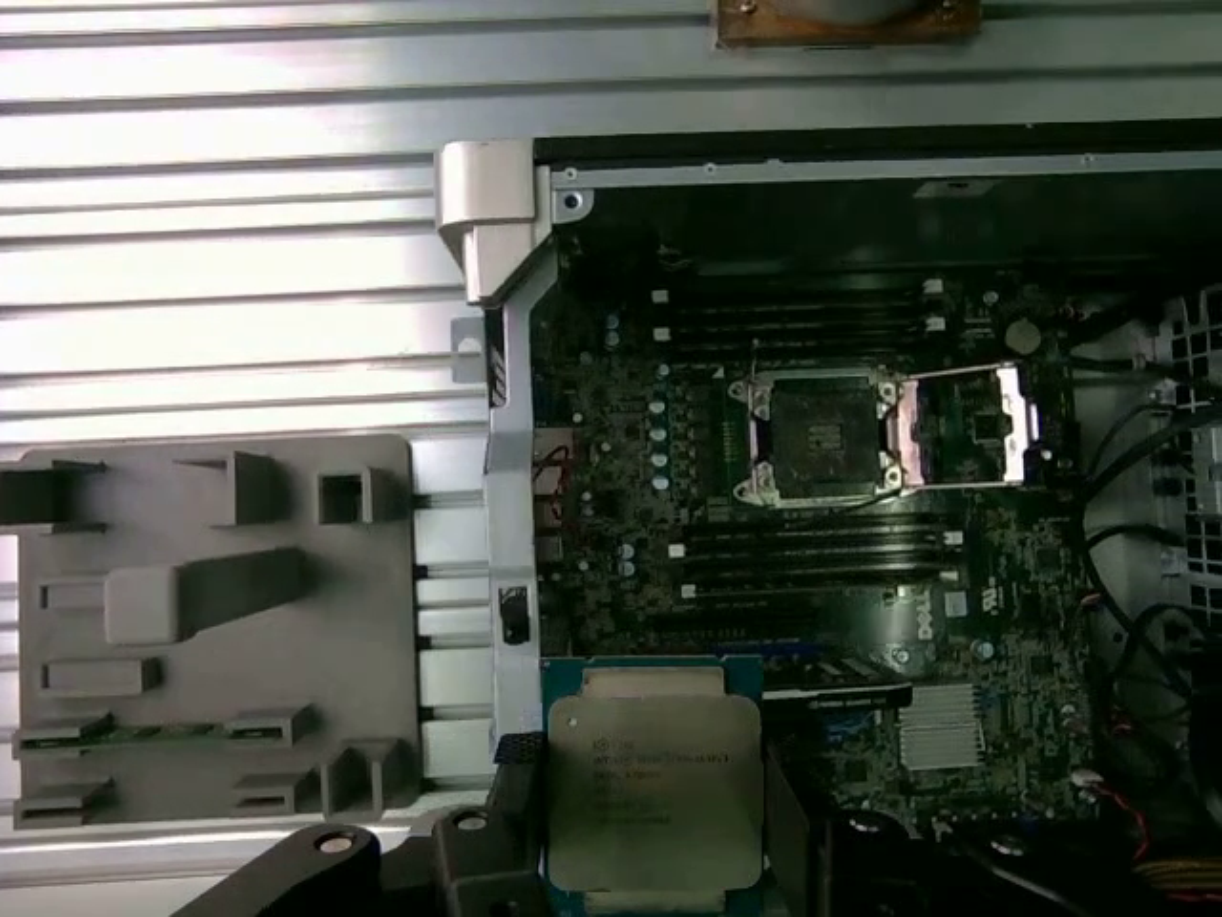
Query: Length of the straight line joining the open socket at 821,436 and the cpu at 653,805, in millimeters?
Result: 298
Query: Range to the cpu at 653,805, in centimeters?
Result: 14.9
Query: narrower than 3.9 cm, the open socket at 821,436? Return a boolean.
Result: false
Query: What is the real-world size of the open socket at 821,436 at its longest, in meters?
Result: 0.140
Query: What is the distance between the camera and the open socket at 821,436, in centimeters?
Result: 41.4
